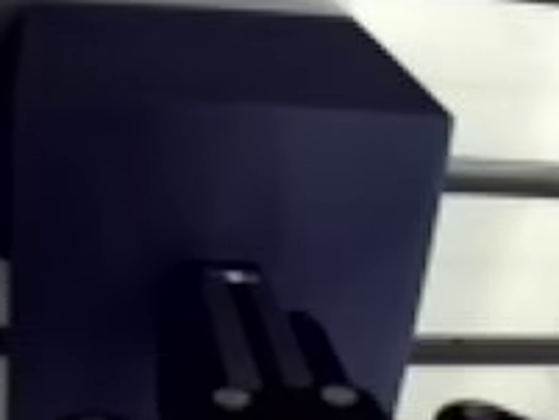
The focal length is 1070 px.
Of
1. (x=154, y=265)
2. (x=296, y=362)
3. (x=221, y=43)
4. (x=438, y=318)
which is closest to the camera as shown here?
(x=296, y=362)

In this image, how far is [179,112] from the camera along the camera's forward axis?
173 mm

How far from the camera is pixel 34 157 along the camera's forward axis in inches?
6.67

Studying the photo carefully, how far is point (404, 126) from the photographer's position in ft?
0.596

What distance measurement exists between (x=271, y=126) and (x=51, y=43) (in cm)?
5.0

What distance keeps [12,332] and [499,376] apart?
0.519 feet

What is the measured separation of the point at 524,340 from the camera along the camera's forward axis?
29.6 cm

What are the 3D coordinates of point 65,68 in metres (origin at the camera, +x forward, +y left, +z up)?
(0.183, 0.037, 0.025)

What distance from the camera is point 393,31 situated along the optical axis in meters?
0.247

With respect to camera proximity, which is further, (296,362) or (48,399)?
(48,399)

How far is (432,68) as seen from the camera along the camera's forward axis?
9.92 inches

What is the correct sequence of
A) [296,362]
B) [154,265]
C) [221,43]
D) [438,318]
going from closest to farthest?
[296,362]
[154,265]
[221,43]
[438,318]

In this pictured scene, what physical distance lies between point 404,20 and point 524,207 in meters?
0.060

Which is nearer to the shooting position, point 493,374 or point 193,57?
point 193,57

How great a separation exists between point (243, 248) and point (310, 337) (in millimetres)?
24

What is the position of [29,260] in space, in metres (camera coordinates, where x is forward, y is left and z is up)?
(0.177, 0.042, -0.008)

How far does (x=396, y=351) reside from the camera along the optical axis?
0.198 m

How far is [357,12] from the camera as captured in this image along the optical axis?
9.57 inches

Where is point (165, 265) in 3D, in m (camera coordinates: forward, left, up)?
(0.183, 0.020, -0.010)

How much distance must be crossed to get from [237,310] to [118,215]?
0.027m

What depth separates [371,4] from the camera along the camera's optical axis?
0.797ft

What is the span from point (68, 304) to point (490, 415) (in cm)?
7.8
